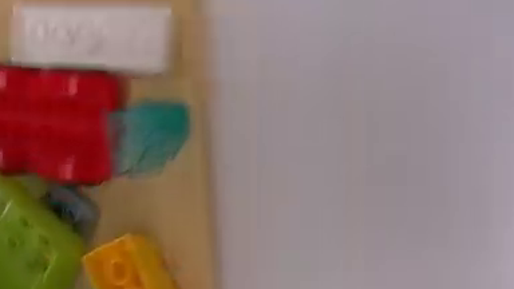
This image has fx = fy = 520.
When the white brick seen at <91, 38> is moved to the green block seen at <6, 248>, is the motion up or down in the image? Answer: down
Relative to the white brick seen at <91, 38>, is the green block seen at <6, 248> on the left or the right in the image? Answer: left
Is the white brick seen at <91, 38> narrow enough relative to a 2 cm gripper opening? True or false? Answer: false
